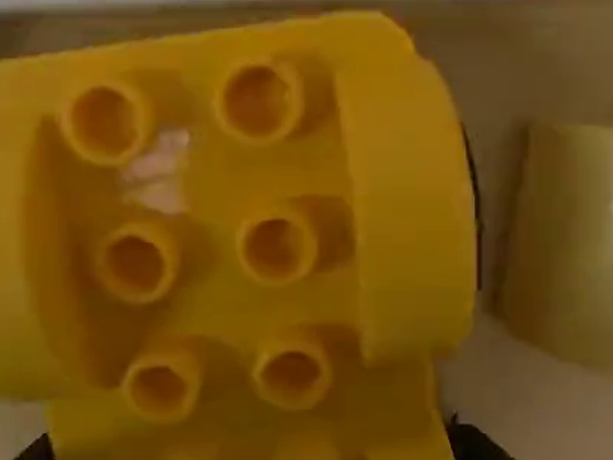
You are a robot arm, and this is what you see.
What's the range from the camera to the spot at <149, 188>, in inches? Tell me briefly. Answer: 2.5 inches from the camera.
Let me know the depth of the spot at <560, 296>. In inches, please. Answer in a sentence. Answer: I'd say 3.2 inches.
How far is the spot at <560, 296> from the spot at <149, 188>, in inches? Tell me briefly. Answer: About 2.3 inches apart.
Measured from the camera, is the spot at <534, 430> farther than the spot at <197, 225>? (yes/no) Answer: yes
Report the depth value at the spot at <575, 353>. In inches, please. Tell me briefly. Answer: Looks like 3.2 inches.
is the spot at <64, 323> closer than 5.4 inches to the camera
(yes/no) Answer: yes
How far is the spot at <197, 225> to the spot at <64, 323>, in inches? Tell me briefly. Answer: Looks like 0.7 inches.
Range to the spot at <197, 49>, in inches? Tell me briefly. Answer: 2.5 inches from the camera.
